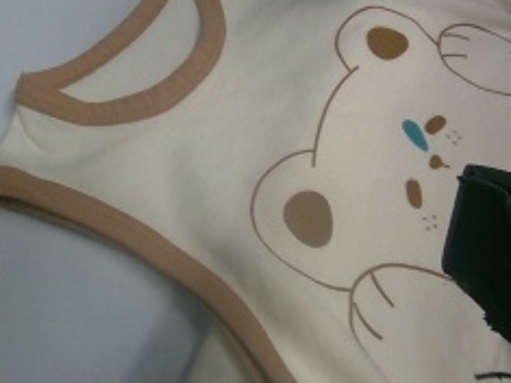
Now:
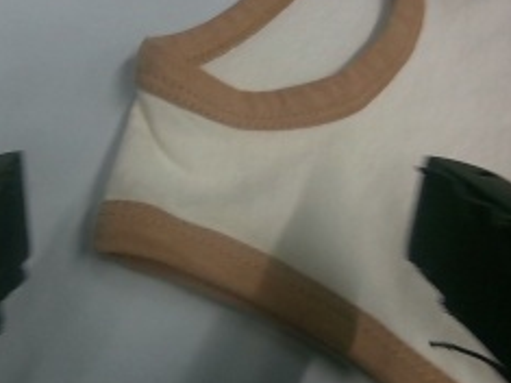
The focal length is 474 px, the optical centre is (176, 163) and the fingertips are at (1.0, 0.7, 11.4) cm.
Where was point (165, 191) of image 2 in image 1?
[28, 162]
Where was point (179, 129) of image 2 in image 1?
[42, 127]
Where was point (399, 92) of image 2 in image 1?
[197, 97]
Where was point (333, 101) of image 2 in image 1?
[147, 105]
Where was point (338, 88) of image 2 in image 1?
[150, 97]
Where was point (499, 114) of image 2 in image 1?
[263, 107]
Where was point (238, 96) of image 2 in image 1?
[83, 106]
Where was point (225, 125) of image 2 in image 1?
[72, 123]
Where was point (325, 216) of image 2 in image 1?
[132, 174]
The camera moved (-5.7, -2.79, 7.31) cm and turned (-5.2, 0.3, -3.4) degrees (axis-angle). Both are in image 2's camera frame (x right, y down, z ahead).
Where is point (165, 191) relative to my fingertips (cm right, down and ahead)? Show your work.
Same point in image 1: (28, 162)
Lens distortion: small
With the camera's turn undone = (28, 162) rotated by (5.2, -0.3, 3.4) degrees = (26, 110)
Parallax in x = 26 - 165 = -139 px
Pixels from centre = 26 - 176 = -150 px
Depth = (focal length * move right - pixels from centre * move ahead) / parallax = (474 * (-5.7) - (-150) * 7.31) / (-139) = (-2701.8 - (-1096.5)) / (-139) = -1605.3 / (-139) = 11.5 cm
Right of the camera = (x - centre x) * depth / focal length = (165 - 176) * 11.5 / 474 = -0.3 cm
Down from the camera = (y - centre y) * depth / focal length = (191 - 163) * 11.5 / 474 = 0.7 cm
From the fingertips = (right, down, depth) - fingertips = (-0.3, 0.7, 11.5) - (1.0, 0.7, 11.4) = (-1.3, 0.0, 0.1) cm
Between the fingers? yes
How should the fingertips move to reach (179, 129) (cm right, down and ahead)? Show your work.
Same point in image 1: (42, 127)
Lens distortion: small
With the camera's turn undone = (42, 127) rotated by (5.2, -0.3, 3.4) degrees = (41, 75)
Parallax in x = 41 - 179 = -138 px
Pixels from centre = 41 - 176 = -135 px
Depth = (focal length * move right - pixels from centre * move ahead) / parallax = (474 * (-5.7) - (-135) * 7.31) / (-138) = (-2701.8 - (-986.85)) / (-138) = -1714.95 / (-138) = 12.4 cm
Right of the camera = (x - centre x) * depth / focal length = (179 - 176) * 12.4 / 474 = 0.1 cm
Down from the camera = (y - centre y) * depth / focal length = (129 - 163) * 12.4 / 474 = -0.9 cm
From the fingertips = (right, down, depth) - fingertips = (0.1, -0.9, 12.4) - (1.0, 0.7, 11.4) = (-0.9, -1.6, 1.0) cm
Between the fingers? maybe
